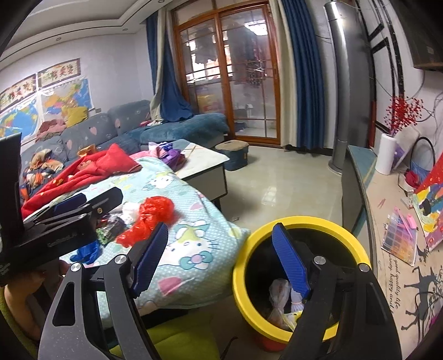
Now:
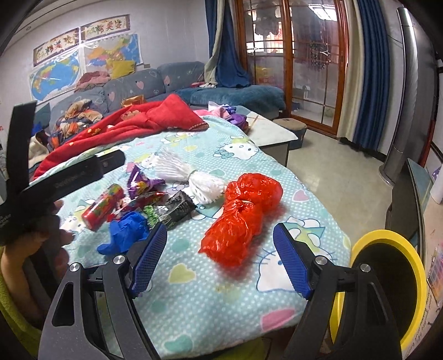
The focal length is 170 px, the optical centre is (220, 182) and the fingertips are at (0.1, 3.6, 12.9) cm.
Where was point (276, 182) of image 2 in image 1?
[166, 199]
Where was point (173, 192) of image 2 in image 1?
[113, 218]
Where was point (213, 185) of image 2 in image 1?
[134, 209]
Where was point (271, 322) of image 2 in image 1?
[166, 287]
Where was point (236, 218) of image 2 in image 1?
[141, 225]
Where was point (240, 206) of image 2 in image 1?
[143, 218]
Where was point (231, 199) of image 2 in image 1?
[140, 215]
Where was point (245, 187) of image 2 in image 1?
[147, 206]
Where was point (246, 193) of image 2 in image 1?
[148, 209]
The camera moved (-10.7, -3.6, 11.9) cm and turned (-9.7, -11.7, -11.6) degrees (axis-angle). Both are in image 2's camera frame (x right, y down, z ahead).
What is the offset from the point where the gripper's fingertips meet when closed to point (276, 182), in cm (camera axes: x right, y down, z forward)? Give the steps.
Same point in image 1: (166, 199)
Lens distortion: too large to triangulate
Estimated depth ≈ 20.5 cm
Right of the camera ≈ 7.1 cm
Down from the camera ≈ 0.1 cm
From the fingertips = (right, down, depth) − fingertips = (7.1, 0.1, 20.5) − (0.1, 3.6, 12.9) = (7.0, -3.5, 7.6) cm
Between the fingers? no
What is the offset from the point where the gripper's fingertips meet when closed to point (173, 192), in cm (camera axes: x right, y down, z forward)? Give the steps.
Same point in image 1: (113, 218)
Lens distortion: too large to triangulate
Estimated depth ≈ 27.8 cm
Right of the camera ≈ -7.8 cm
Down from the camera ≈ 1.8 cm
From the fingertips = (right, down, depth) − fingertips = (-7.8, 1.8, 27.8) − (0.1, 3.6, 12.9) = (-7.9, -1.8, 14.9) cm
Between the fingers? no
